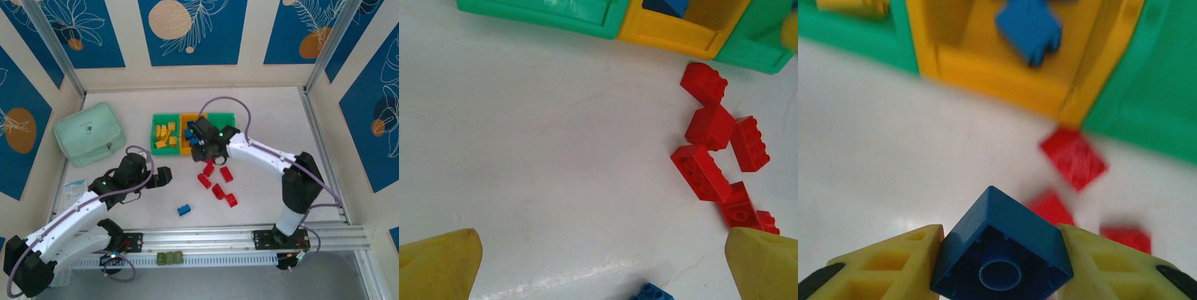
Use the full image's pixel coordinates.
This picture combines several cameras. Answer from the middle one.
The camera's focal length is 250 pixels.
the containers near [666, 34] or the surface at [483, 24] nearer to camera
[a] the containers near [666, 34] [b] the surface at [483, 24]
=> [b]
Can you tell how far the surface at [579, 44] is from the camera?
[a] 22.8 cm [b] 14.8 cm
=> [a]
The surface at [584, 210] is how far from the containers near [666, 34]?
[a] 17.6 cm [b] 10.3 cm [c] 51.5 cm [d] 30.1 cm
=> [a]
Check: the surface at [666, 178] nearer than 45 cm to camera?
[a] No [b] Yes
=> [b]
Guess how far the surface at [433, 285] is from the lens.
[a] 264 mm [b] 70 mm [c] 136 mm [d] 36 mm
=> [b]
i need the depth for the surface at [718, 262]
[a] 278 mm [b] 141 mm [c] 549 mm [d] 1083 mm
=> [a]
